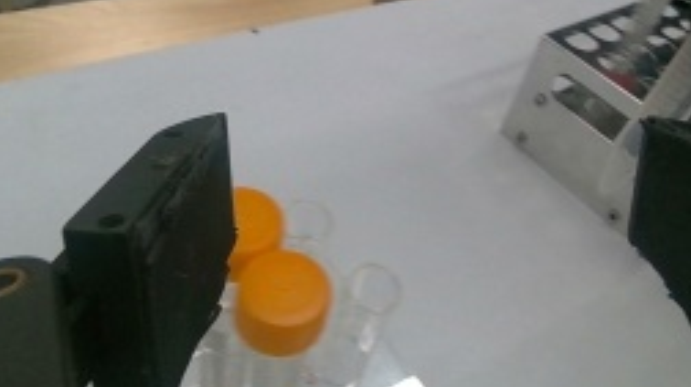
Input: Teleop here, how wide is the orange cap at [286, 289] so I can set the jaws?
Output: I'd estimate 20 mm.
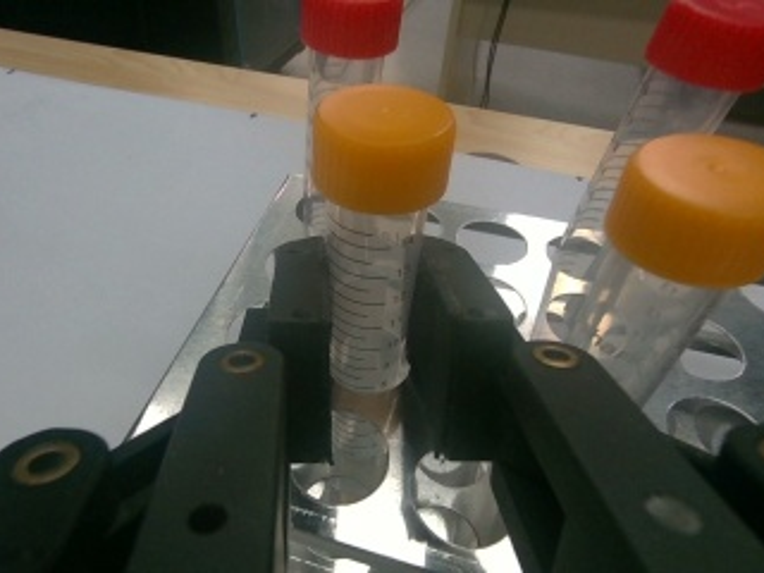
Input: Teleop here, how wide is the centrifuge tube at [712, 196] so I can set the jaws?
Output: I'd estimate 18 mm.
